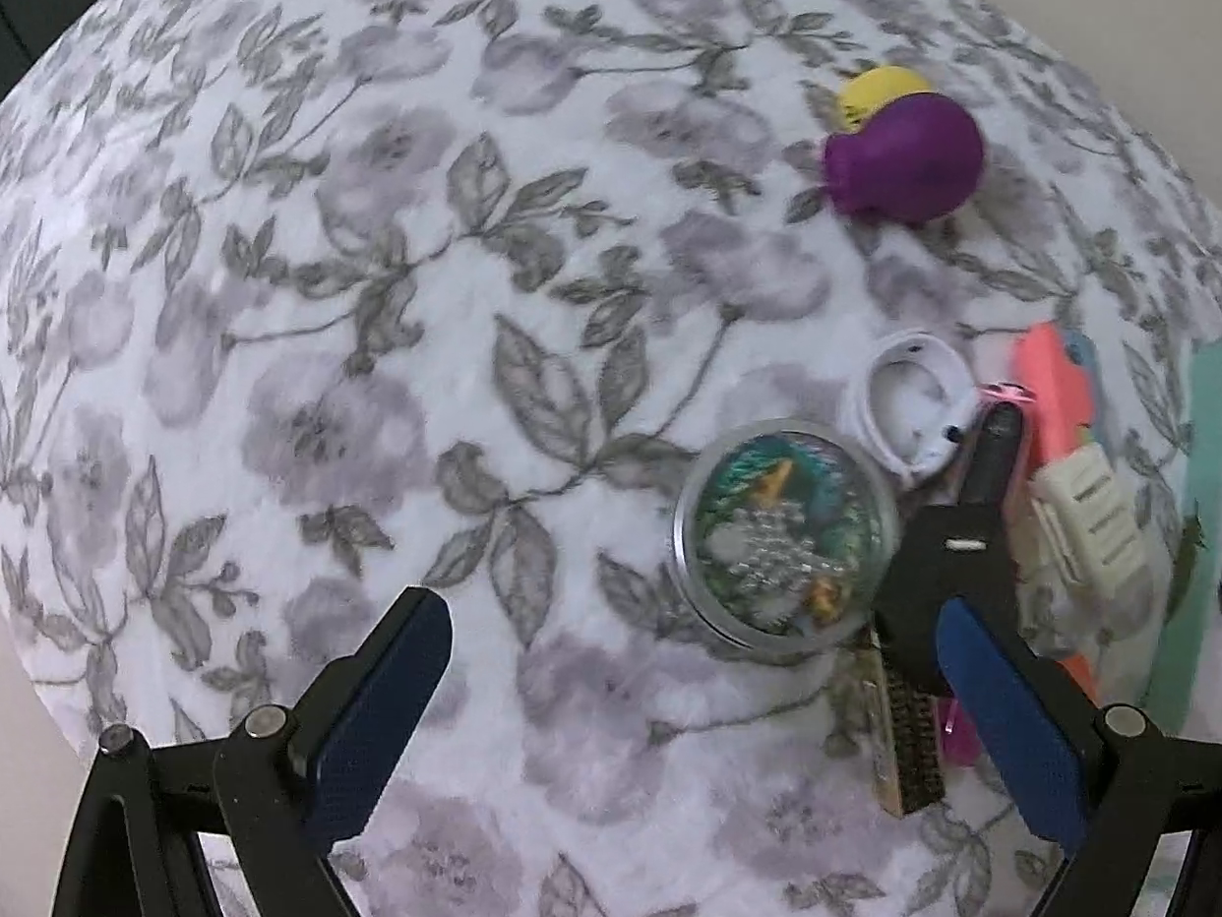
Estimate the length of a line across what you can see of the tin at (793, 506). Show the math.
True size ≈ 6.9 cm
Endpoints: (739, 648), (824, 427)
Apparent size = √((824 − 739)² + (648 − 427)²) = 237 px
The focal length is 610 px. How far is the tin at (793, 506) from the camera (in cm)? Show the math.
Distance = focal length × true size / apparent size = 610 × 6.9 / 237 = 17.8 cm
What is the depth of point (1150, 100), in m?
0.326
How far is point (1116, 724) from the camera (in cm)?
6.2
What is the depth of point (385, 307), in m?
0.198
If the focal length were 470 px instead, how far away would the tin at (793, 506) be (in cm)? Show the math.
Distance = focal length × true size / apparent size = 470 × 6.9 / 237 = 13.7 cm
